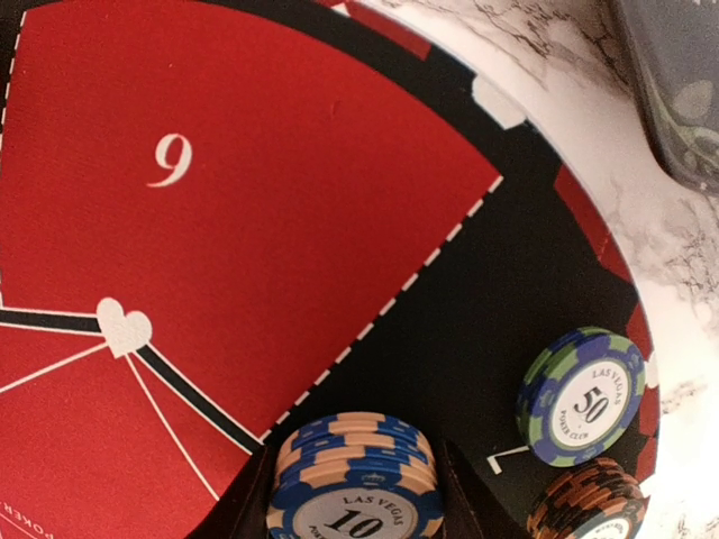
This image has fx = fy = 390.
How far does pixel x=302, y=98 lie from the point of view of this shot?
7.9 cm
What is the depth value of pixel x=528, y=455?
9.7 cm
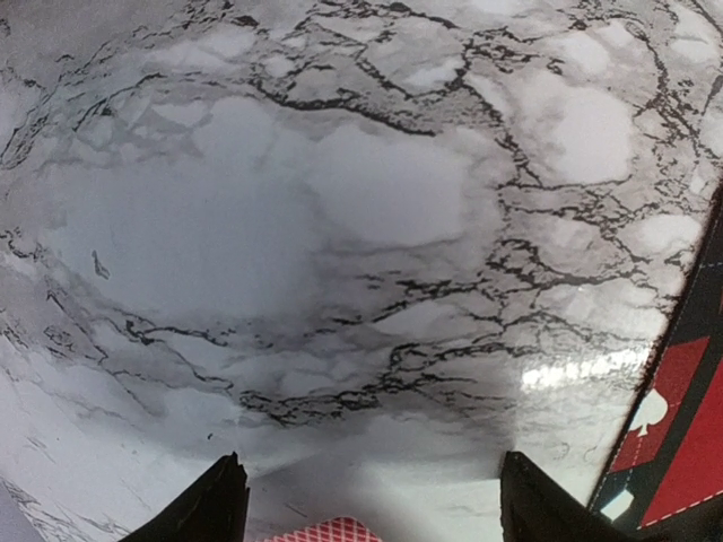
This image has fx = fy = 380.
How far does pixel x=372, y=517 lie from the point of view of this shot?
10.3 cm
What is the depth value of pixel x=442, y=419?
8.9 cm
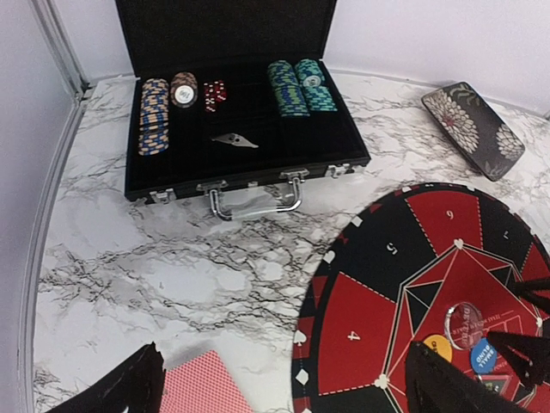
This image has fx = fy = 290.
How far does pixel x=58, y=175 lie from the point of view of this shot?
34.2 cm
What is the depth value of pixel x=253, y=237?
32.3 cm
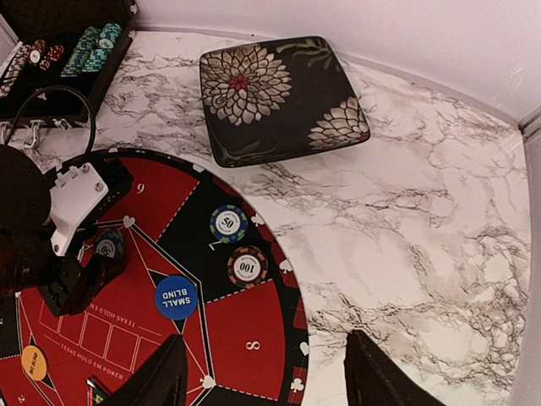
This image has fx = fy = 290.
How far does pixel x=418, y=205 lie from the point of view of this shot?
33.0 cm
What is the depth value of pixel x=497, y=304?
28.5 cm
